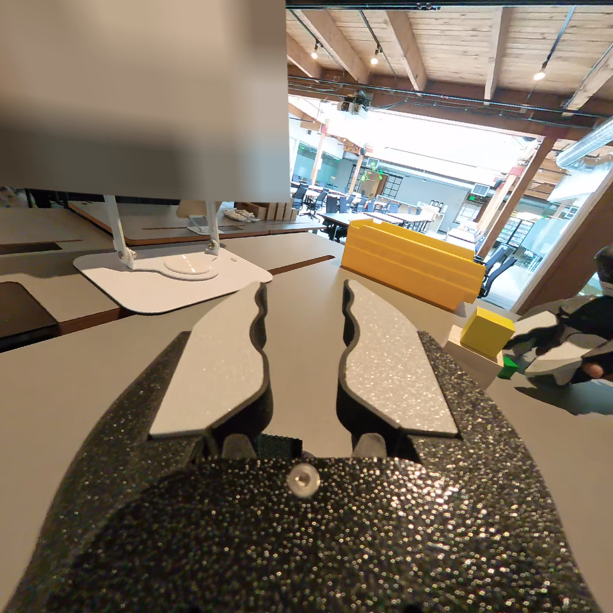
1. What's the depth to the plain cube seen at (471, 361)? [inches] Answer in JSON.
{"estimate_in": 7.6}
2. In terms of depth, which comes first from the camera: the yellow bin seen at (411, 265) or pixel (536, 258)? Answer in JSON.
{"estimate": "yellow bin seen at (411, 265)"}
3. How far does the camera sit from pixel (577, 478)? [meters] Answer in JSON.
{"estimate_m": 0.226}
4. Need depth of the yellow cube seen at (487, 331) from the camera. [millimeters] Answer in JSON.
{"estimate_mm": 185}
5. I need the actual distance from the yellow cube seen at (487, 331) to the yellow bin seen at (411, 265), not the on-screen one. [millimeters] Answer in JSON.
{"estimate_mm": 371}
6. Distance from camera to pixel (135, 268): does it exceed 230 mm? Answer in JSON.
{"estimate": true}
